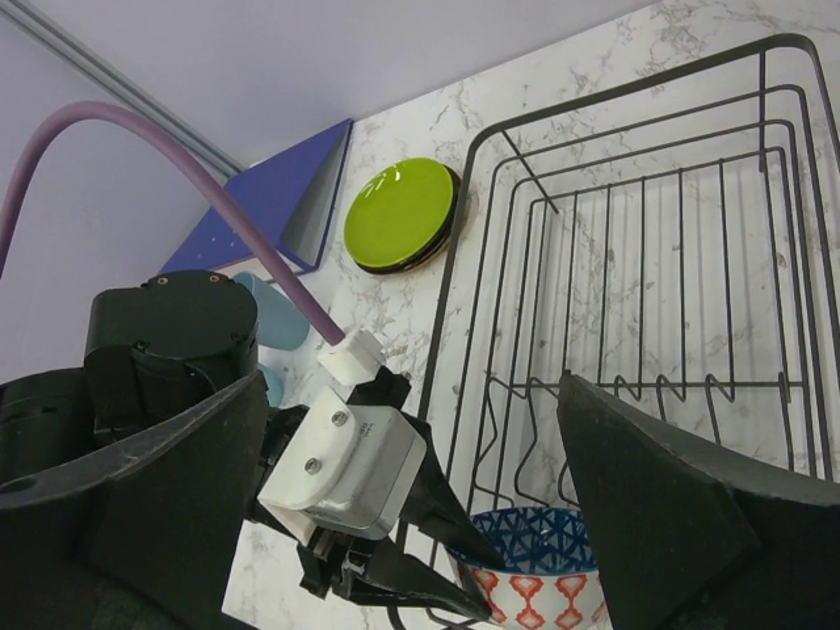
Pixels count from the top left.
The lateral offset of the bowl at (546, 584) from the gripper fingertips is seven centimetres right.
